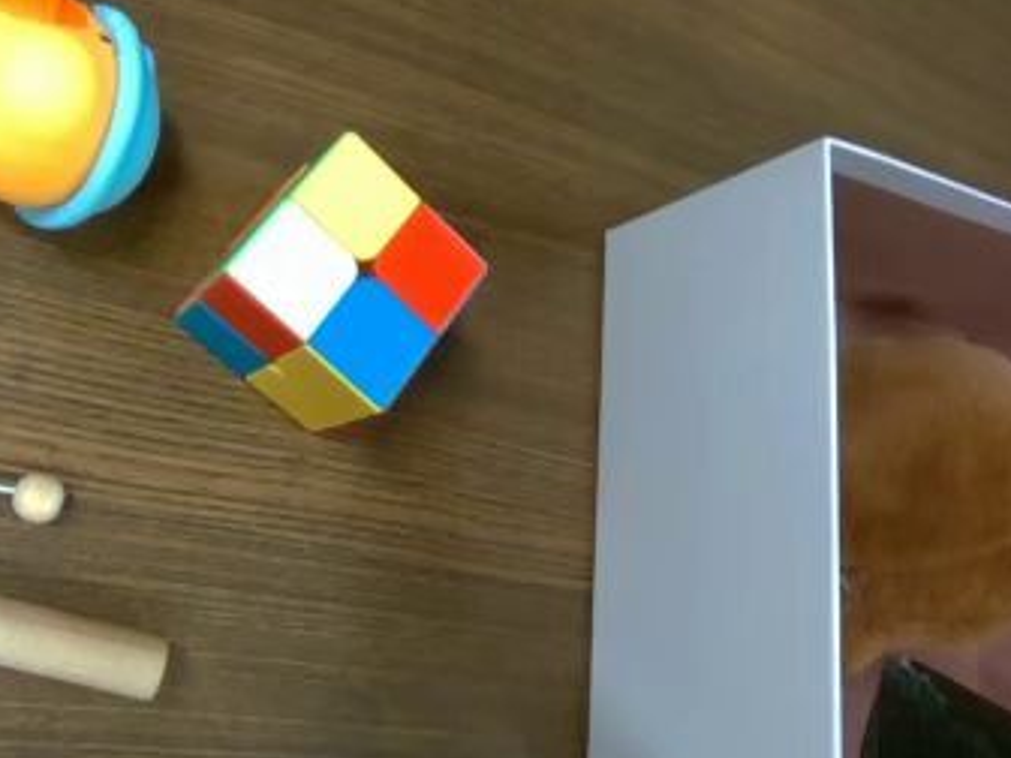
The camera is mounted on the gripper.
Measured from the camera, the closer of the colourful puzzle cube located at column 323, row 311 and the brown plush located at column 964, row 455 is the colourful puzzle cube.
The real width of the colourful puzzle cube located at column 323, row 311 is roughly 2.0 inches.
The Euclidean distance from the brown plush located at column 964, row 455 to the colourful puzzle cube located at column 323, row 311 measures 7.2 inches.
